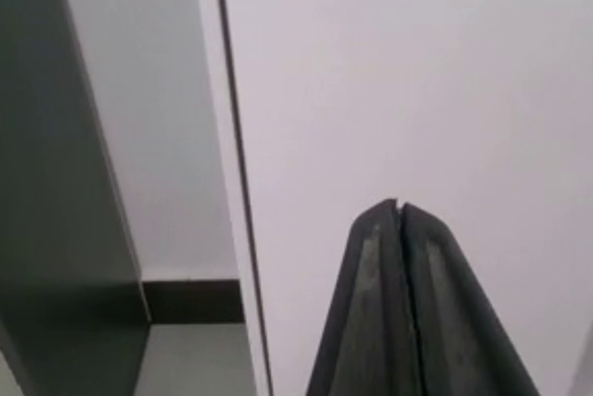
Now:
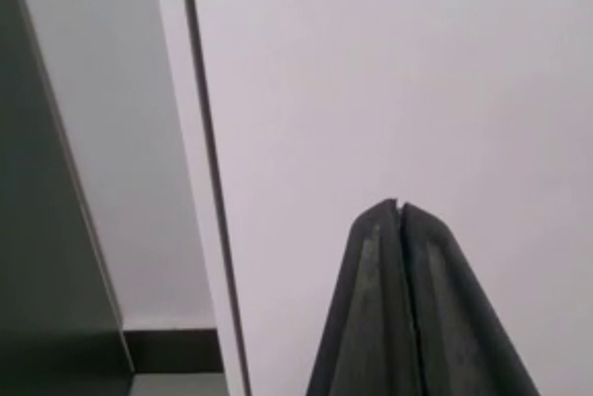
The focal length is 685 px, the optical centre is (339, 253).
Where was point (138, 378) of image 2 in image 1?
[155, 328]
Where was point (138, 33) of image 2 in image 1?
[158, 0]
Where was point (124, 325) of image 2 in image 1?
[142, 276]
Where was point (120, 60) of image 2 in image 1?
[142, 25]
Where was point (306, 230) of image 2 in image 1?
[312, 145]
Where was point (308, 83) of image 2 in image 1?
[313, 12]
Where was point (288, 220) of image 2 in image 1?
[296, 135]
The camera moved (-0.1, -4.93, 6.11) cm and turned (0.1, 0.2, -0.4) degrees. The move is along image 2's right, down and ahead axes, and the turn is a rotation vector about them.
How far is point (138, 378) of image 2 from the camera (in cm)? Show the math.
Same point in image 1: (155, 328)
Lens distortion: small
Corrected for the turn = (155, 328) rotated by (-0.1, -0.2, 0.4) degrees = (152, 328)
Disparity in y = 328 - 378 = -50 px
Pixels from centre = 328 - 253 = 75 px
Depth = (focal length * move down - pixels from centre * move ahead) / disparity = (685 * (-4.93) - 75 * 6.11) / (-50) = (-3377.05 - 458.25) / (-50) = -3835.3 / (-50) = 76.7 cm
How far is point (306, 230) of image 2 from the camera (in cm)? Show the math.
Same point in image 1: (312, 145)
Lens distortion: small
Corrected for the turn = (312, 145) rotated by (-0.1, -0.2, 0.4) degrees = (310, 146)
Disparity in y = 146 - 230 = -84 px
Pixels from centre = 146 - 253 = -107 px
Depth = (focal length * move down - pixels from centre * move ahead) / disparity = (685 * (-4.93) - (-107) * 6.11) / (-84) = (-3377.05 - (-653.77)) / (-84) = -2723.28 / (-84) = 32.4 cm
